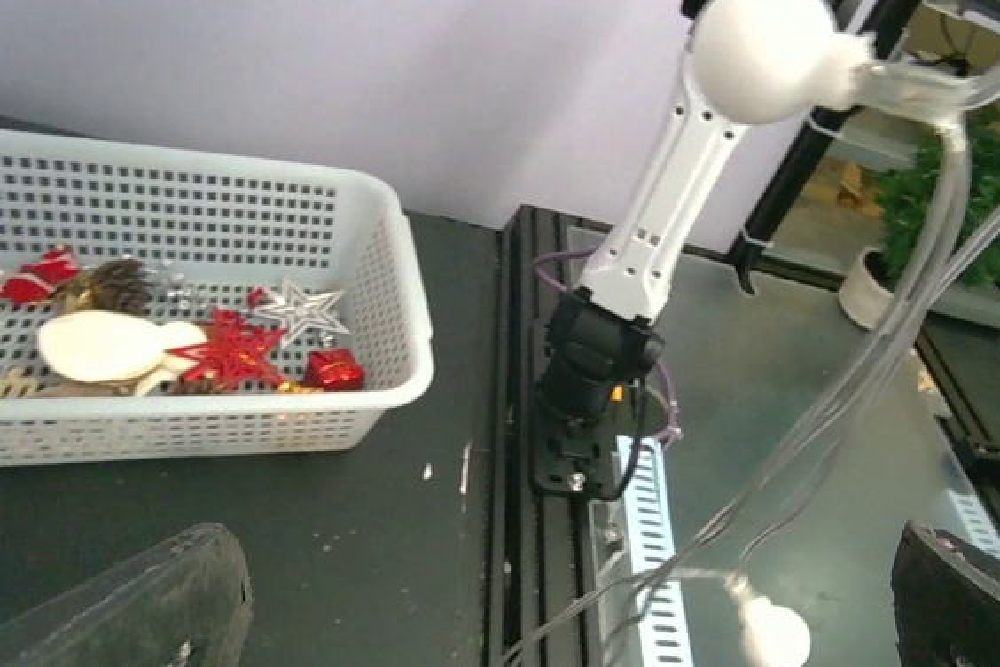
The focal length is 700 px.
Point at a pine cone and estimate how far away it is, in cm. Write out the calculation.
Pixel: (119, 290)
Edge pixels: (119, 259), (119, 311)
Apparent size = 311 - 259 = 52 px
True size ≈ 4.1 cm
Distance = focal length × true size / apparent size = 700 × 4.1 / 52 = 55.2 cm
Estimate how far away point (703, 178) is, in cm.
44.6
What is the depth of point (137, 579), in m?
0.075
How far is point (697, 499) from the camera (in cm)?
60.8
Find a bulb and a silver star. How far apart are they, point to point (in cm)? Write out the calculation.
Bulb: at (773, 59), depth ≈ 38.1 cm
Silver star: at (302, 311), depth ≈ 59.7 cm
Gap in the image plane ≈ 36.7 cm
Depth gap = 59.7 - 38.1 = 21.6 cm
Straight-line distance = √(gap in the image plane² + depth gap²) = √(36.7² + 21.6²) = 42.6 cm
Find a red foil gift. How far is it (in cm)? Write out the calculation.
Pixel: (332, 369)
Edge pixels: (307, 370), (364, 370)
Apparent size = 364 - 307 = 57 px
True size ≈ 4.1 cm
Distance = focal length × true size / apparent size = 700 × 4.1 / 57 = 50.4 cm
